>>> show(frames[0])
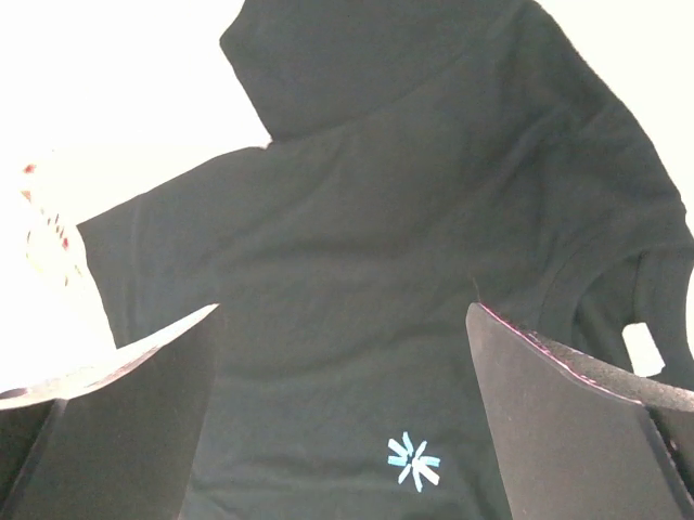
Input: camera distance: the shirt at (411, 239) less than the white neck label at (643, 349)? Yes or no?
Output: no
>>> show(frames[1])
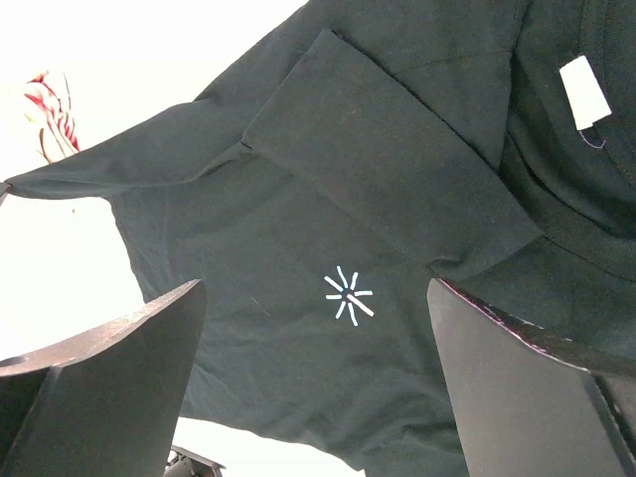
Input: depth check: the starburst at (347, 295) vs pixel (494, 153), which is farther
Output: starburst at (347, 295)
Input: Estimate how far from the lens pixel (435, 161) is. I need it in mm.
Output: 248
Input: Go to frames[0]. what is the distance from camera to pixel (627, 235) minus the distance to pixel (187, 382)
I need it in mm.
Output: 159
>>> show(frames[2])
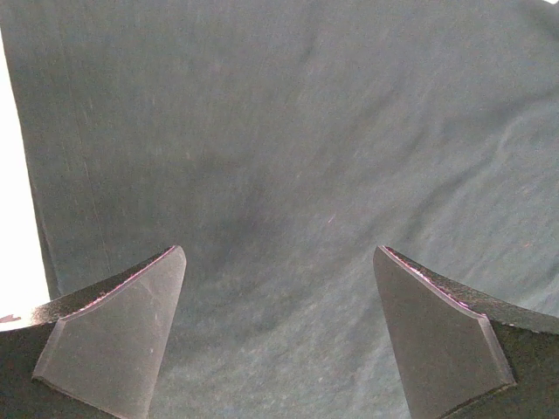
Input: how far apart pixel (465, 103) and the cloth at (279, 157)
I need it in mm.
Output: 149
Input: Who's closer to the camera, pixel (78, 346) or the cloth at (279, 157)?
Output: pixel (78, 346)
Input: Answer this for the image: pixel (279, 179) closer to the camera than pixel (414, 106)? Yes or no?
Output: yes
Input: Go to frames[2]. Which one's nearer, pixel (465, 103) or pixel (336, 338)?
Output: pixel (336, 338)
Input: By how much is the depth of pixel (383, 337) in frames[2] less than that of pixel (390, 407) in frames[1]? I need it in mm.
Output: 107
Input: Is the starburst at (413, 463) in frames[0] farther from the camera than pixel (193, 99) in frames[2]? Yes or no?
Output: yes
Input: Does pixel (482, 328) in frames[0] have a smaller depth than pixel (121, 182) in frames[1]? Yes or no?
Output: yes
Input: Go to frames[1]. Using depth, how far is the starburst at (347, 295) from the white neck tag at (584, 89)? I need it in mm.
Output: 218
